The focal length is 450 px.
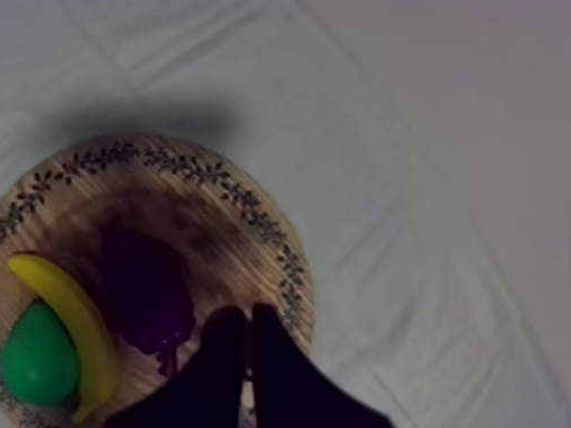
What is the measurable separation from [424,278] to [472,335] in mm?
98

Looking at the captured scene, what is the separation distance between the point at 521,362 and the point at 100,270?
490 millimetres

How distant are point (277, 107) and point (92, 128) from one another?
0.170 m

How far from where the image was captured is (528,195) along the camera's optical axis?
17.74 inches

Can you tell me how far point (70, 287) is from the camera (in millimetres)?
311

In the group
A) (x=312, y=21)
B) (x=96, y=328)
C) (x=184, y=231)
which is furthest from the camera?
(x=312, y=21)

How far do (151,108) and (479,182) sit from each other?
1.151 ft

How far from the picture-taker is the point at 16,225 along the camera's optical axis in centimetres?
32.1

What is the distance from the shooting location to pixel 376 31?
0.446m

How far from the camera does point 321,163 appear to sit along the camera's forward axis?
418mm

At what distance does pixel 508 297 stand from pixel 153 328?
0.402 meters

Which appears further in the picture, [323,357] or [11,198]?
[323,357]

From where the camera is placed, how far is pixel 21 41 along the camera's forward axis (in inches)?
13.30

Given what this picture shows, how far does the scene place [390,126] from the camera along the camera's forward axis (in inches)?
17.60

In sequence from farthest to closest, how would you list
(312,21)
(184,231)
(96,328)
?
1. (312,21)
2. (184,231)
3. (96,328)

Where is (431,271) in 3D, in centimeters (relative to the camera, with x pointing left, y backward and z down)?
(-15.3, -44.4, 6.0)

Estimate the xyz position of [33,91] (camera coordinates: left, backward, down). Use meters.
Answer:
(0.223, -0.339, -0.110)

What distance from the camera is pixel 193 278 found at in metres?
0.372

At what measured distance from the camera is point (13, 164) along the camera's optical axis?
0.328 meters

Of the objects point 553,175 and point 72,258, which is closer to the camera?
point 72,258

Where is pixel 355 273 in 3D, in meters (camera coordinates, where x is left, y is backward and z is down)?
(-0.066, -0.416, 0.057)

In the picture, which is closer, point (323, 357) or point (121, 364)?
point (121, 364)

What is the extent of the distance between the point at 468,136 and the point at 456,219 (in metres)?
0.092
